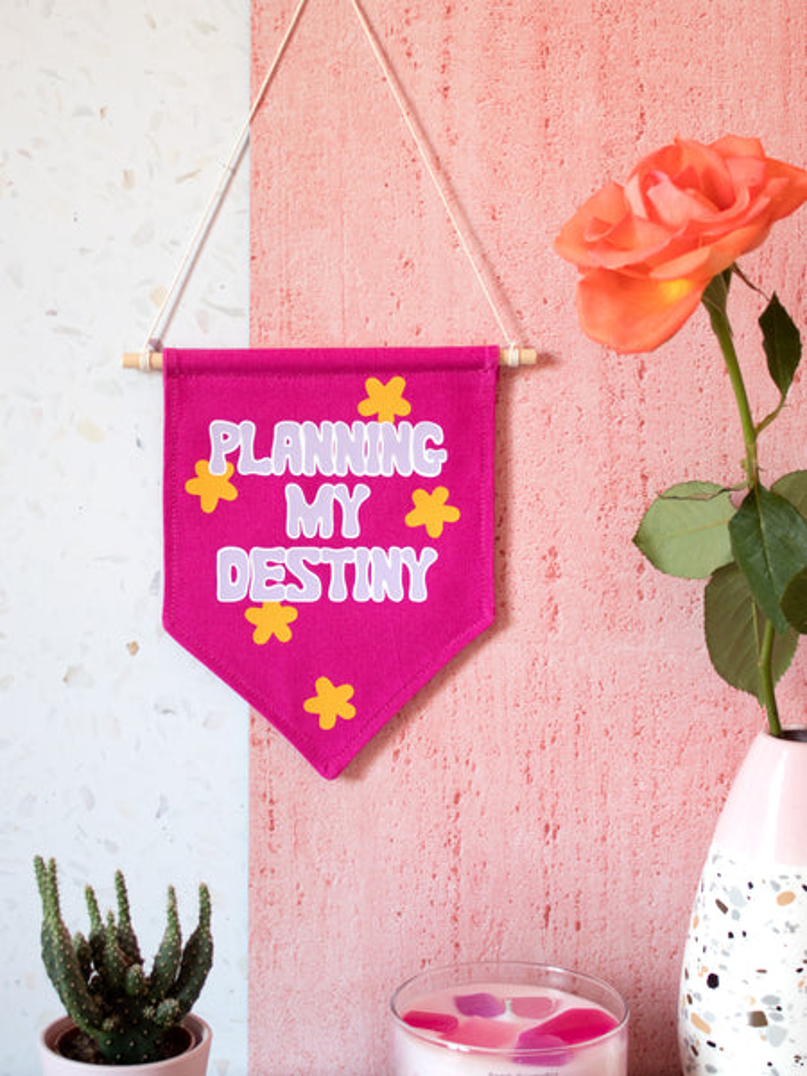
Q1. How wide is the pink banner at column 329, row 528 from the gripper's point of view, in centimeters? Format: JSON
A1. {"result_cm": 15}

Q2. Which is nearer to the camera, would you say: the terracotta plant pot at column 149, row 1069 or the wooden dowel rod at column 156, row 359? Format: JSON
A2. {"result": "terracotta plant pot"}

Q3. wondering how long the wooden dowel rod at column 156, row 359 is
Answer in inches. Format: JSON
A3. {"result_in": 8}

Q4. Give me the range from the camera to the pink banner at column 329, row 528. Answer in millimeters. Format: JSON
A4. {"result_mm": 774}

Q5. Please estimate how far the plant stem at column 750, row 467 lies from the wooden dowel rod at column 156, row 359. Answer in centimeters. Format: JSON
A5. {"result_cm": 28}

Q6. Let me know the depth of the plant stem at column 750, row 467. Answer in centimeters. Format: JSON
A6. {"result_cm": 68}

